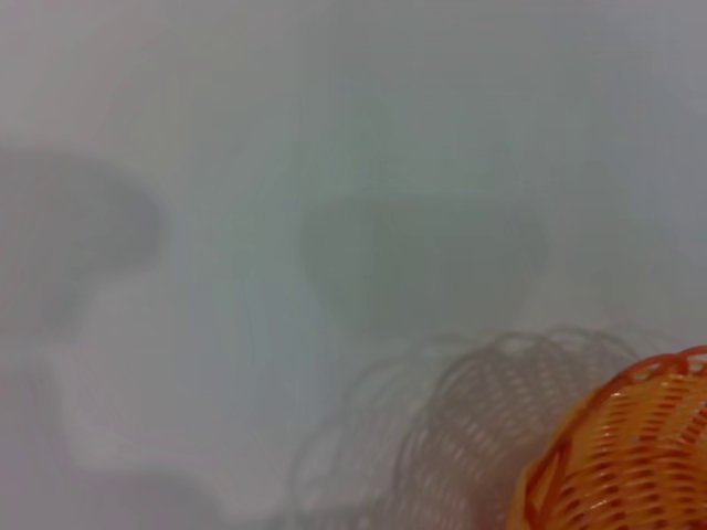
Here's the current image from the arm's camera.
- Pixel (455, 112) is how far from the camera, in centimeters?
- 27 centimeters
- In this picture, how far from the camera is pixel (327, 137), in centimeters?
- 23 centimeters
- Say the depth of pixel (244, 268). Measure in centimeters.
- 20 centimeters
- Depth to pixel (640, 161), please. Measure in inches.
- 13 inches
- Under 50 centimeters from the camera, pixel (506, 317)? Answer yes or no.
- Yes
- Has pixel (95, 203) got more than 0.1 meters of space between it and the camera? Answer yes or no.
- Yes
